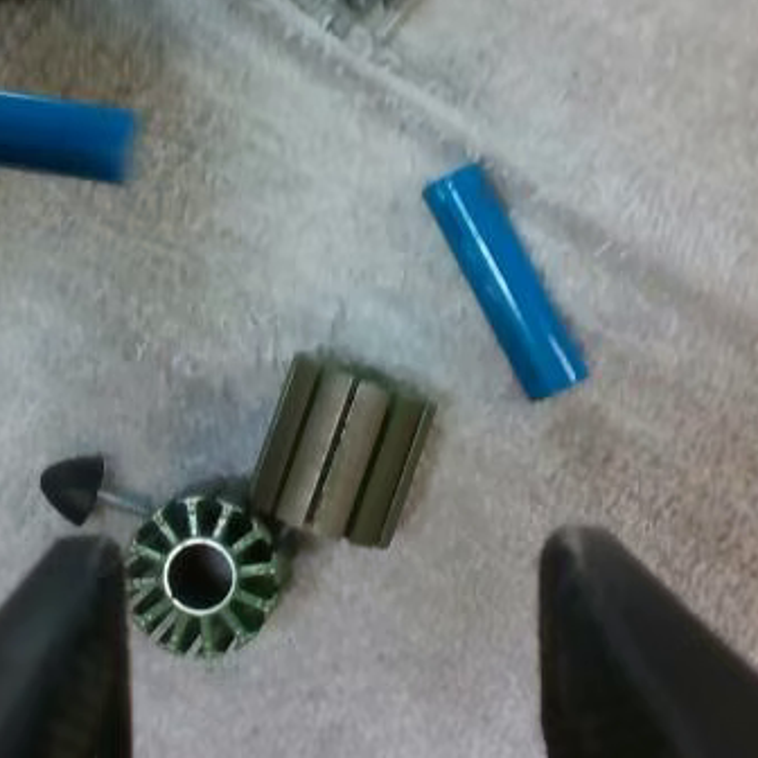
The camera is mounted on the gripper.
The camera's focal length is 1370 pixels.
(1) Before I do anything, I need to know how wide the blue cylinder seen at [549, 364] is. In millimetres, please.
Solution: 17 mm
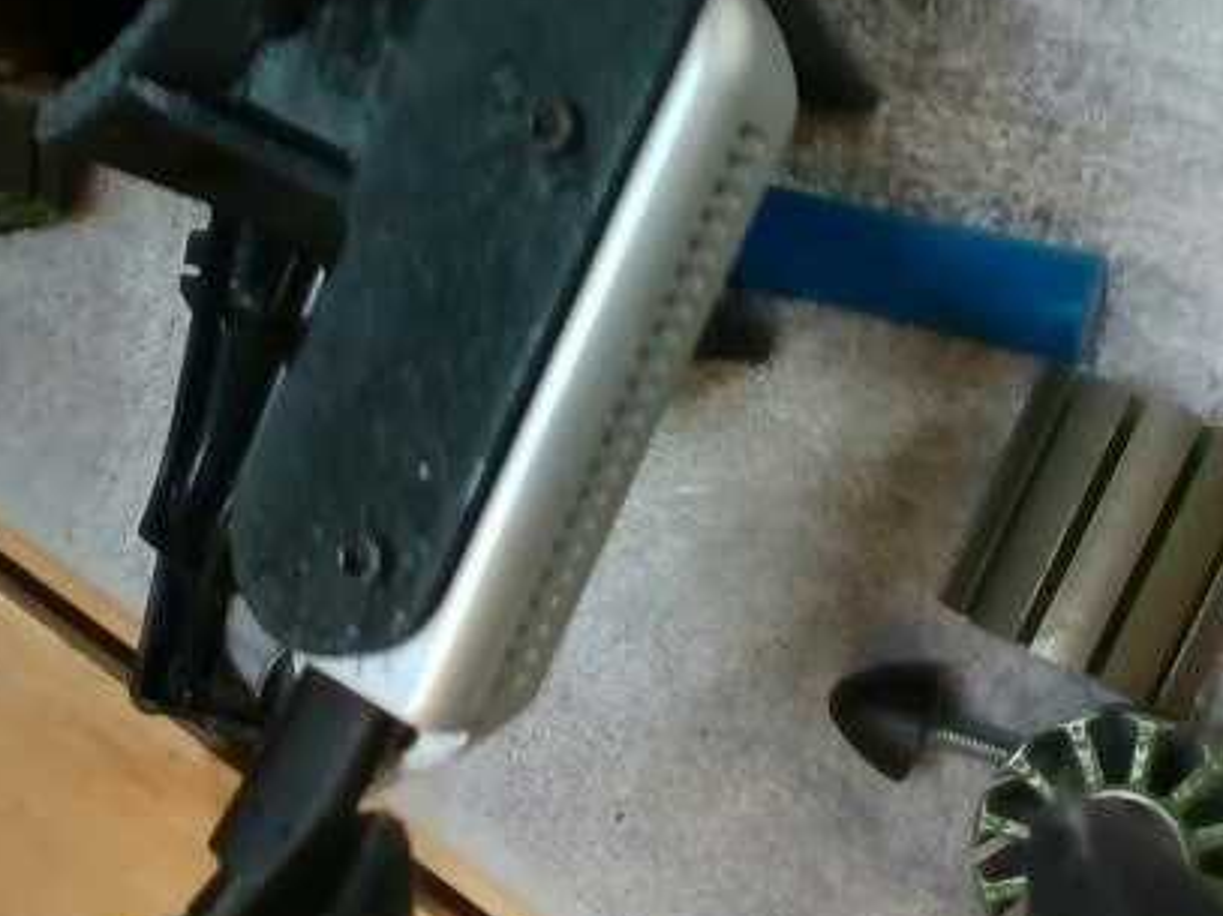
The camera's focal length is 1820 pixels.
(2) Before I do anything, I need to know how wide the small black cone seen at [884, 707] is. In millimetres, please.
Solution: 18 mm
